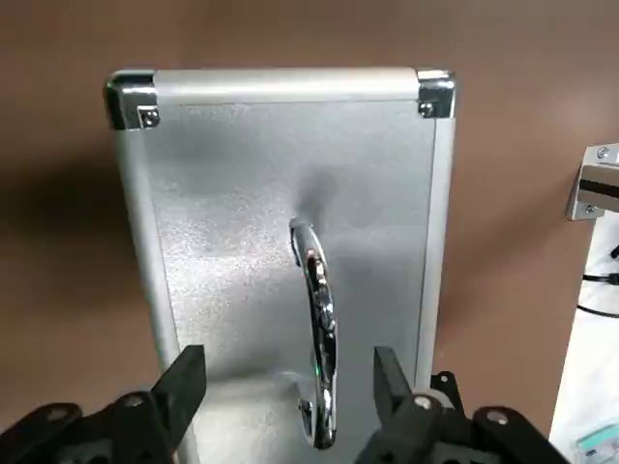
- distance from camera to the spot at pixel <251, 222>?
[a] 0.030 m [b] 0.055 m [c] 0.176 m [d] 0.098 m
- c
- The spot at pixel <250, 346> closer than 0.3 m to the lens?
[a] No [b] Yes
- b
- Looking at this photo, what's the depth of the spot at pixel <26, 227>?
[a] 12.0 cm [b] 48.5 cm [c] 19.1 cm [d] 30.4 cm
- d
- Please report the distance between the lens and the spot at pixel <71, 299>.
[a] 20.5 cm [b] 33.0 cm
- b
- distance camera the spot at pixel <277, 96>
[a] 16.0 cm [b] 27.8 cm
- a
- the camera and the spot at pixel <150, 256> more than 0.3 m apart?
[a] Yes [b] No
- b
